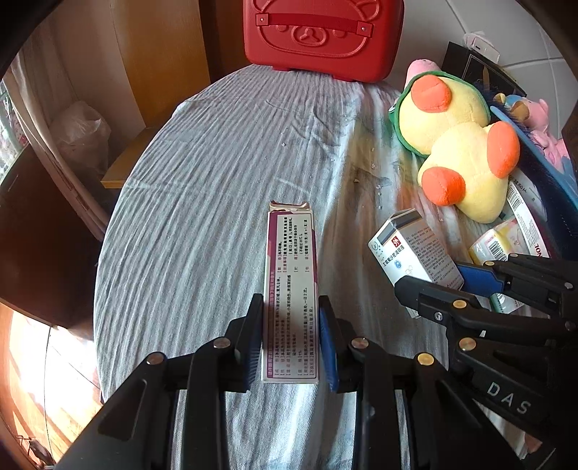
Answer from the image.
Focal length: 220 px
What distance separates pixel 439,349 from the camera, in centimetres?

11.9 centimeters

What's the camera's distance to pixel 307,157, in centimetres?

20.6 centimeters

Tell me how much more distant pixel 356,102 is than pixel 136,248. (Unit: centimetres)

11.5 centimeters

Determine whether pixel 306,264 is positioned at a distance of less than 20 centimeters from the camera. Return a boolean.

true

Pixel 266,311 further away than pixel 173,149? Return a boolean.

false

